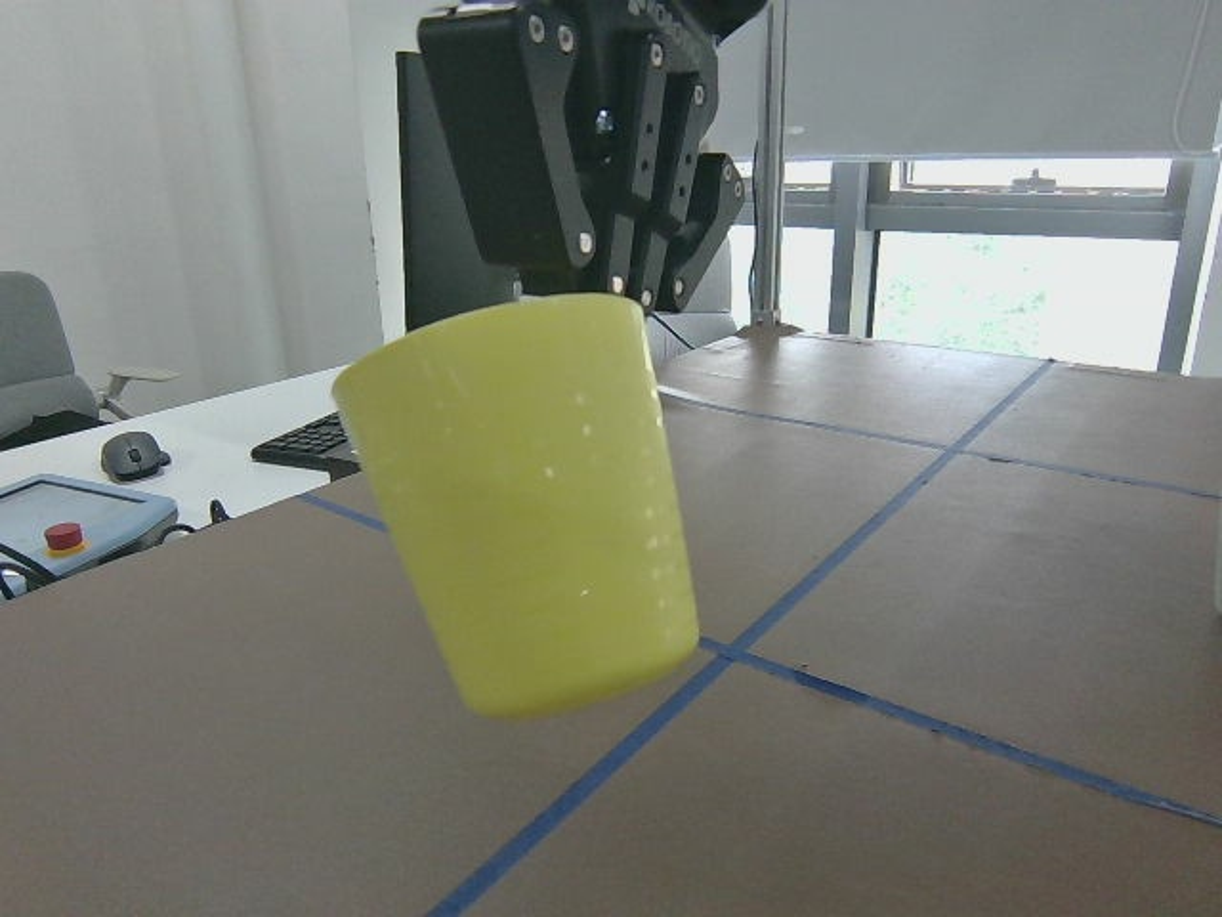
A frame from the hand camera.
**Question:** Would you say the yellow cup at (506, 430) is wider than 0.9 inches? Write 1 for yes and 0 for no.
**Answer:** 1

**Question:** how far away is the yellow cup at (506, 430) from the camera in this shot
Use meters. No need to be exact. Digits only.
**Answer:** 0.16

